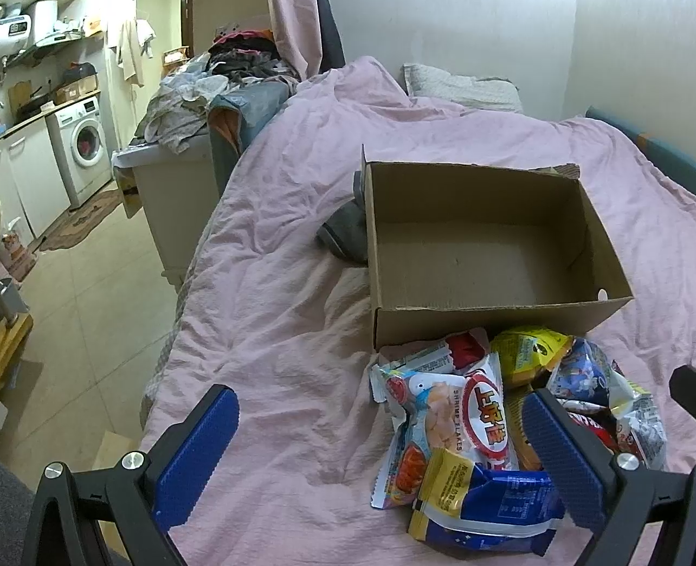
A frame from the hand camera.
Prompt: Figure out whether the point at (259, 275) or the point at (489, 99) is nearer the camera.
Response: the point at (259, 275)

Prompt: Roughly how far is the point at (489, 99) from the point at (259, 275) in the actual scene (centimetres)?
Response: ~154.0 centimetres

Prompt: The point at (656, 276) or the point at (124, 238), farther from camera?
Response: the point at (124, 238)

Prompt: Of the two, the point at (131, 197) and the point at (422, 193), which is closest to the camera?
Response: the point at (422, 193)

Prompt: distance camera the point at (269, 273)
Give it in centimetres.
Response: ~42.5 centimetres

Prompt: In three-dimensional space, how far apart are the point at (131, 197) and the point at (124, 238) (centimetres)?
Response: ~84.0 centimetres

Prompt: Distance between the point at (269, 273) and the point at (656, 276) please
Give it in centimetres.
Response: ~64.0 centimetres

